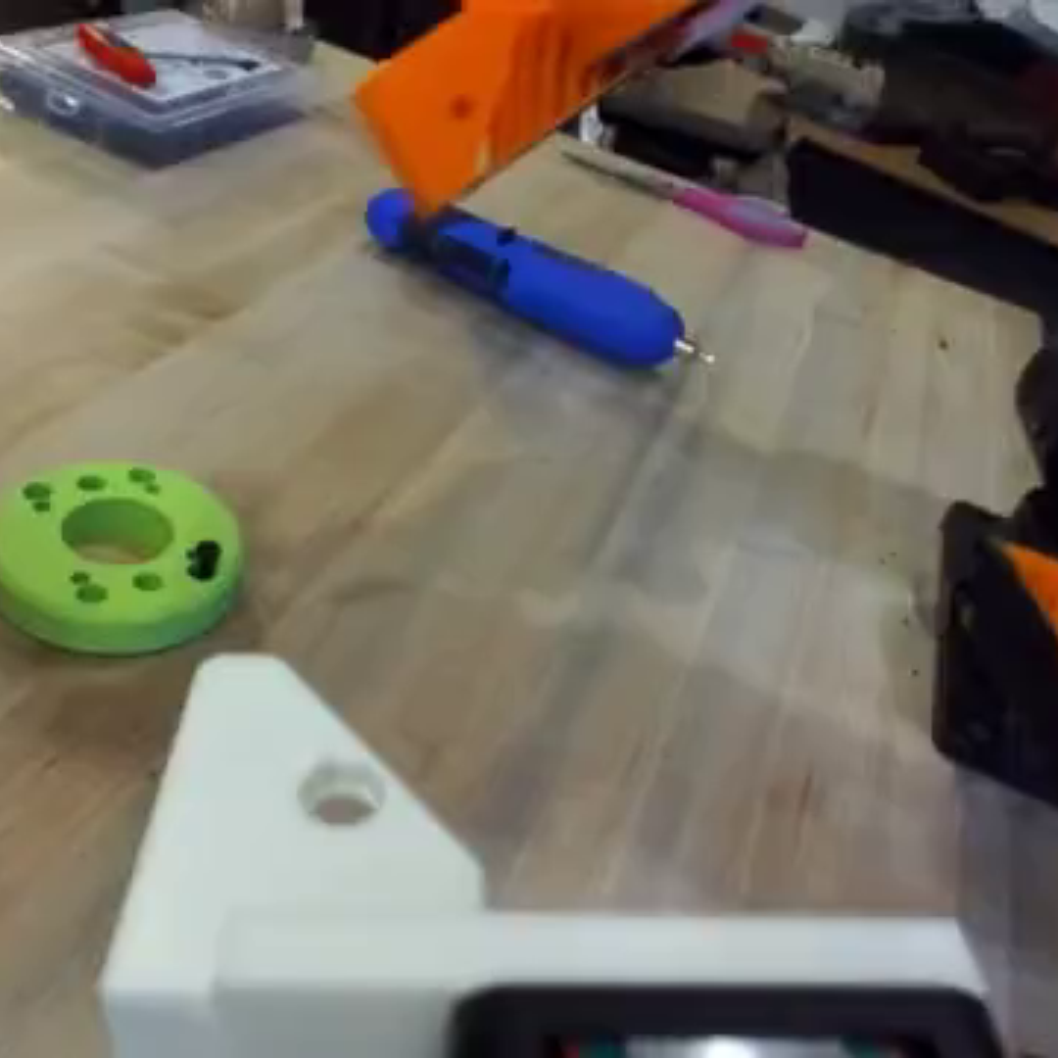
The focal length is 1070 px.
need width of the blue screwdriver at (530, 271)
4.5 centimeters
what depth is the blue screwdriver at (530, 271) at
61.3 centimeters
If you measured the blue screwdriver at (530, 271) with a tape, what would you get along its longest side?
21.1 centimeters
